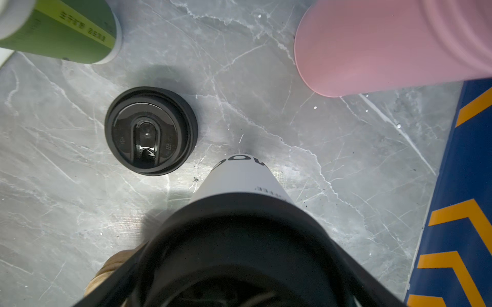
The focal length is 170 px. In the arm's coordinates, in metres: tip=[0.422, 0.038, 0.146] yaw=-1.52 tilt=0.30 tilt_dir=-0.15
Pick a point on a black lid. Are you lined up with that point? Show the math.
Black lid: pixel (151, 125)
Spot straight below the gripper: (235, 172)
Offset right in the picture: about -0.085 m
Offset up in the picture: about 0.059 m
Picture right, in the arm's axes = (cos(yaw), sin(yaw)) = (cos(-1.52), sin(-1.52)) = (0.051, -0.999)
Picture up, in the arm's axes = (-sin(yaw), cos(yaw)) = (0.999, 0.051)
Move = offset right * picture right + offset up * picture up = -0.085 * (0.051, -0.999) + 0.059 * (0.999, 0.051) = (0.055, 0.088) m
New position = tip + move = (0.422, 0.038) + (0.055, 0.088) = (0.477, 0.126) m
Distance to move = sqrt(0.055^2 + 0.088^2) = 0.104 m
Lined up (within 0.02 m)? 0.104 >= 0.02, so no
